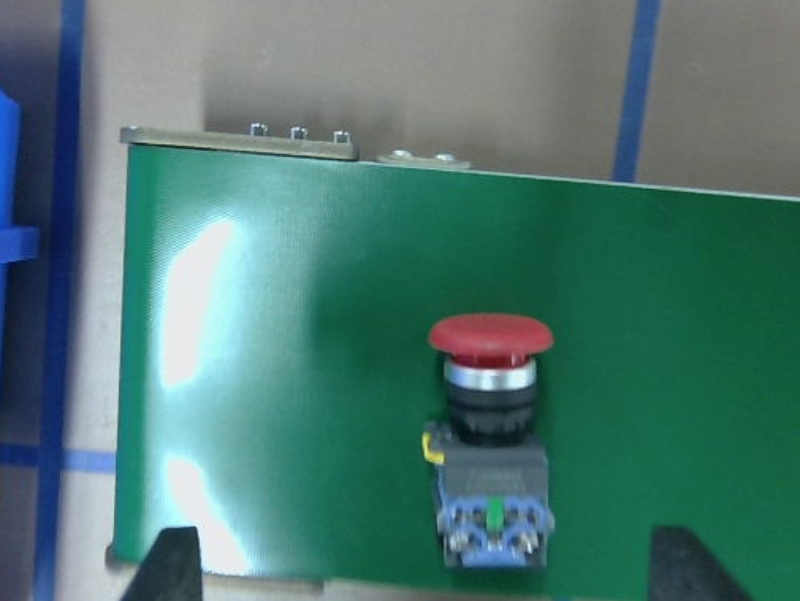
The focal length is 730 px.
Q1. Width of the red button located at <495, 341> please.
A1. 1.8 centimeters

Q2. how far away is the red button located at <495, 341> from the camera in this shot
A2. 24.2 centimeters

